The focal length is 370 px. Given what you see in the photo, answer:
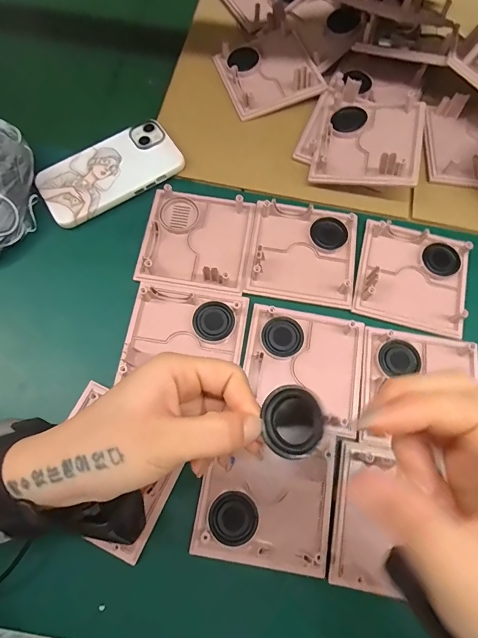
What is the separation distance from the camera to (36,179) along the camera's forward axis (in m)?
0.392

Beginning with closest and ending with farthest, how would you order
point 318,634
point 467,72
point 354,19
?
point 318,634
point 467,72
point 354,19

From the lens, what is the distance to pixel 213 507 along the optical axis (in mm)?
302

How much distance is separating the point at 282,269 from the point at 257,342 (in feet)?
0.270

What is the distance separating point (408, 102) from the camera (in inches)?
15.73

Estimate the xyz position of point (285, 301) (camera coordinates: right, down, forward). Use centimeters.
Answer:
(4.6, -1.7, 37.2)

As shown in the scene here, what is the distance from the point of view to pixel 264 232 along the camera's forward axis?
1.284 ft

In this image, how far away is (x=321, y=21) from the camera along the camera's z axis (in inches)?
18.33

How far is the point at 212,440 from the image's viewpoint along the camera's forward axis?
0.177m

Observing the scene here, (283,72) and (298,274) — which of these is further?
(283,72)

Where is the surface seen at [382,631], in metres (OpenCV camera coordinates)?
(0.109, 0.237, 0.284)

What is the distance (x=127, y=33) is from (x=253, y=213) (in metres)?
0.347

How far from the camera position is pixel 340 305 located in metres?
0.369

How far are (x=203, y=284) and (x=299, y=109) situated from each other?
0.249m

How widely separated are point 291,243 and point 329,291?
0.210 feet

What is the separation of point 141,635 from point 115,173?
0.430 meters

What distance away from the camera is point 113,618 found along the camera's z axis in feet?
1.023

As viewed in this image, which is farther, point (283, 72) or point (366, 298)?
point (283, 72)

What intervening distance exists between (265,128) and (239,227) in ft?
0.448

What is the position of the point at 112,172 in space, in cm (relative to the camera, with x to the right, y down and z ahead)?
(-13.6, -15.6, 40.1)

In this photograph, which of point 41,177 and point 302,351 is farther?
point 41,177

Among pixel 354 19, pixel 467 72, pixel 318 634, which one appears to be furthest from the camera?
pixel 354 19

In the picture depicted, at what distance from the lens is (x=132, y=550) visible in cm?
29.3
